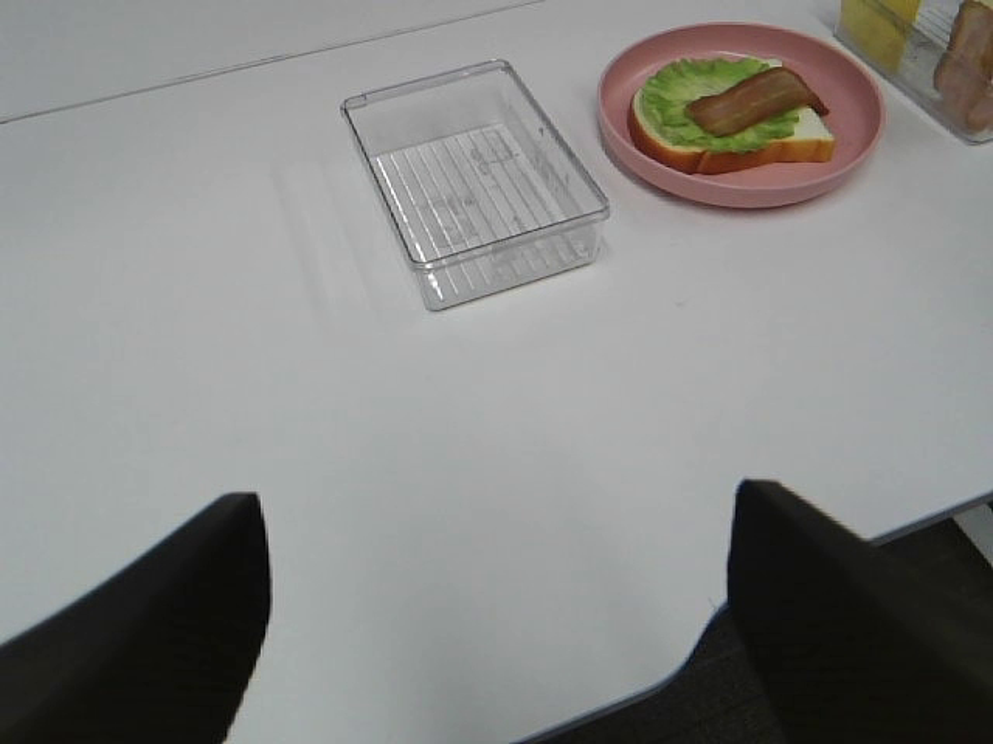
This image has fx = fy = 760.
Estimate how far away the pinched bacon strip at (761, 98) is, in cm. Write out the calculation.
Physical size ~ 9.1 cm
Edges: (689, 115), (808, 88)
Apparent size = sqrt((808 - 689)**2 + (115 - 88)**2) = 122 px
Depth = focal length * physical size / apparent size = 760 * 9.1 / 122 = 56.7 cm
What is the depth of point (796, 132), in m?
0.558
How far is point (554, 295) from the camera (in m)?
0.502
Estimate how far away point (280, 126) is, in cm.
62.8
